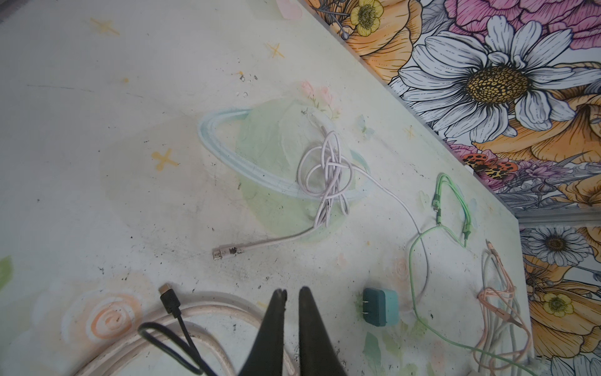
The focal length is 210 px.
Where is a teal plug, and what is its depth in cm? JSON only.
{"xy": [380, 299], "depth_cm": 28.4}
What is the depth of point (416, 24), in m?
0.38
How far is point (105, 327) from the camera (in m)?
0.17
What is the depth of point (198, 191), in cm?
22.3
